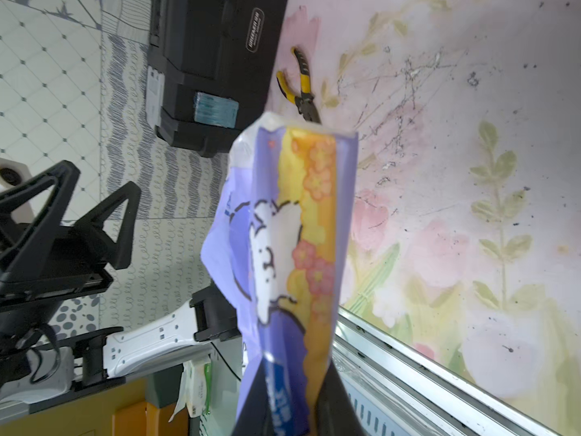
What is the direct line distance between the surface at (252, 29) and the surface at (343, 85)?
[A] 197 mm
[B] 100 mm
A
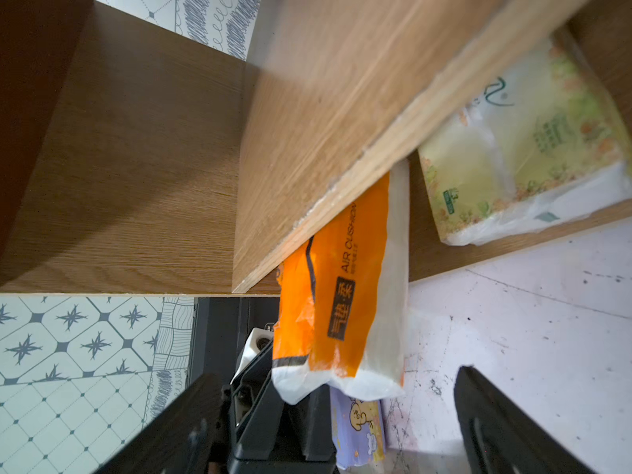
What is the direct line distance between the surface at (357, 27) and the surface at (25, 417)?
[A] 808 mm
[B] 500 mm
A
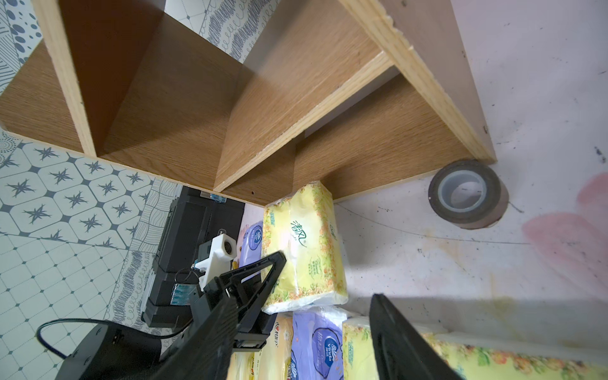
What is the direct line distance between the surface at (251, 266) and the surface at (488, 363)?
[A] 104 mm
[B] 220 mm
B
